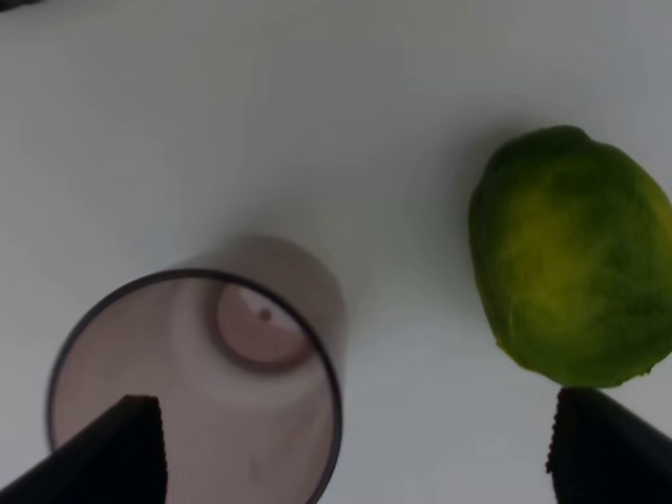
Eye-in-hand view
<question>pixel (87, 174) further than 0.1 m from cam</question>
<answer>yes</answer>
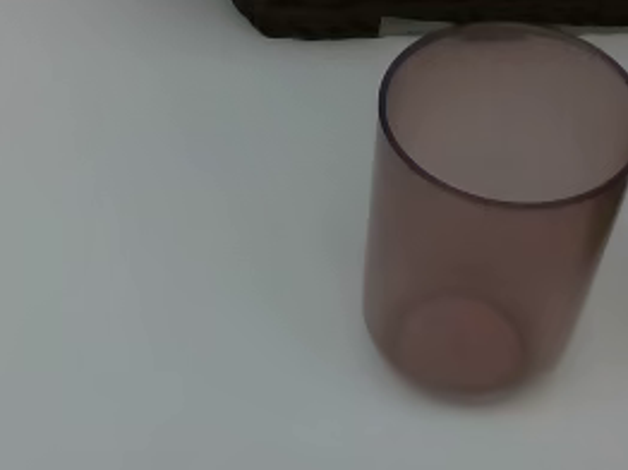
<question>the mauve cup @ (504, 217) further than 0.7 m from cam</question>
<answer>no</answer>
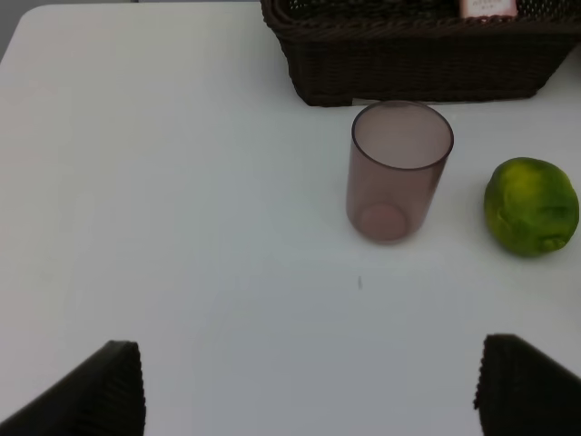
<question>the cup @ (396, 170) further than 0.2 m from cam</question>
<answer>yes</answer>
